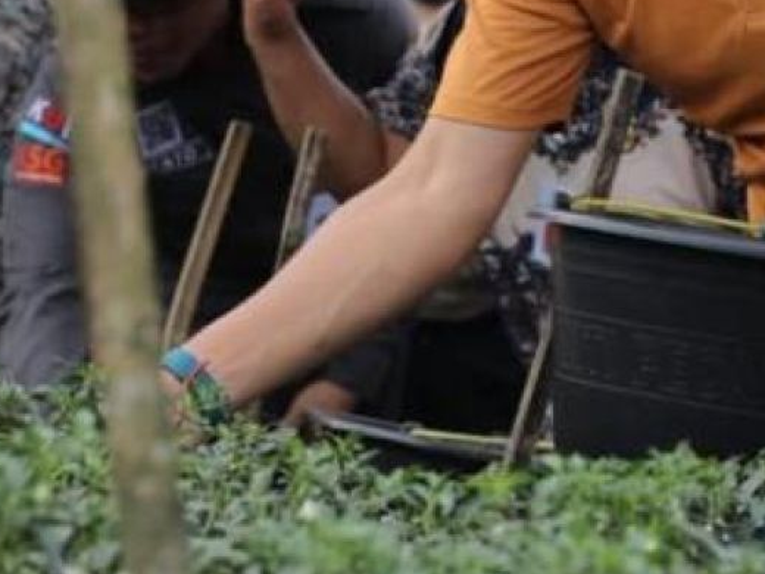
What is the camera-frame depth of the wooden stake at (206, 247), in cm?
350.2
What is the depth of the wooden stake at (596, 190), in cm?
294.7
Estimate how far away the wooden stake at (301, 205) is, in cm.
362.9
